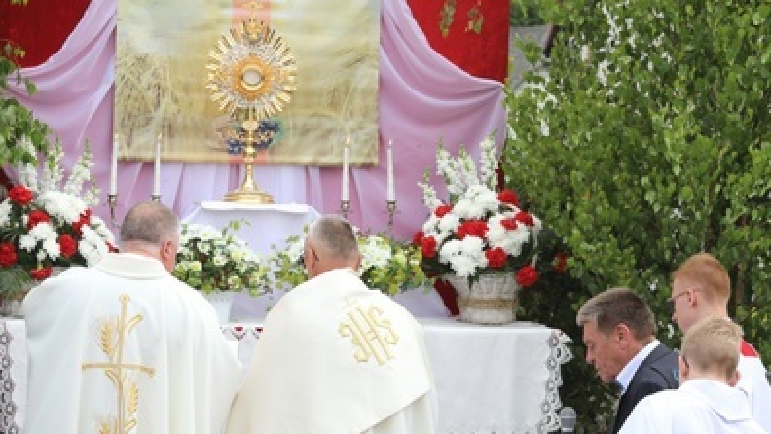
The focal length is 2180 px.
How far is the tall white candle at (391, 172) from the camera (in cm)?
1110.2
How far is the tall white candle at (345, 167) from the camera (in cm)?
1125.8
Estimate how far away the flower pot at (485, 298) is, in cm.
1062.5
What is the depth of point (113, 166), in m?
10.957
